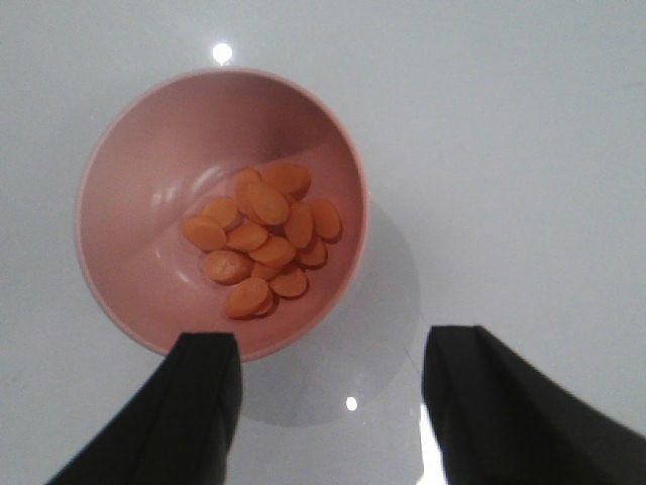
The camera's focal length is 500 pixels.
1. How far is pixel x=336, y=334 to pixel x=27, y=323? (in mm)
176
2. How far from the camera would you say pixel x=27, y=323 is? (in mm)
285
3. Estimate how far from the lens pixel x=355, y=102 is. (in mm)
284
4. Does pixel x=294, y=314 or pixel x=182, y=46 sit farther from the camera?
pixel x=182, y=46
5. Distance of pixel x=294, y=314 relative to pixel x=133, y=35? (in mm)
197
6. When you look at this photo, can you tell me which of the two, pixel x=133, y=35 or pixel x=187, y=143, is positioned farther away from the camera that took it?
pixel x=133, y=35
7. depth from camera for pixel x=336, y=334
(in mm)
265
